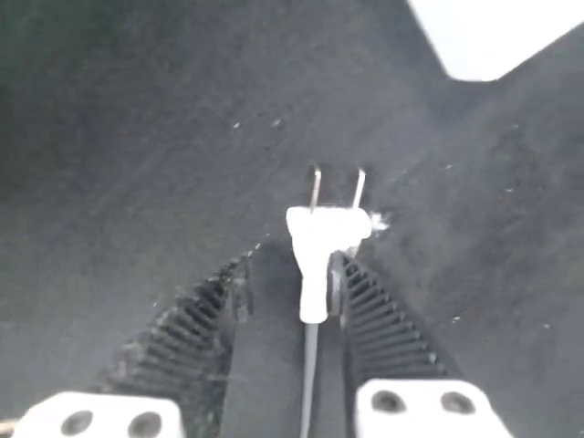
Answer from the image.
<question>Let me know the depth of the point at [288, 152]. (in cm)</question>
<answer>Close to 11.2 cm.</answer>
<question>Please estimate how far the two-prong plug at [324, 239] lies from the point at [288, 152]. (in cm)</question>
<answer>My estimate is 2.8 cm.</answer>
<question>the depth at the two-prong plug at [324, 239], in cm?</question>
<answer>Its depth is about 12.1 cm.</answer>
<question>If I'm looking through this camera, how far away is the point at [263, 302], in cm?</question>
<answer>Close to 13.0 cm.</answer>
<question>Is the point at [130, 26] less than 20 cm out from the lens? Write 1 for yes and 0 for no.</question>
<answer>1</answer>
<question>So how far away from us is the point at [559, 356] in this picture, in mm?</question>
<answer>140 mm from the camera.</answer>
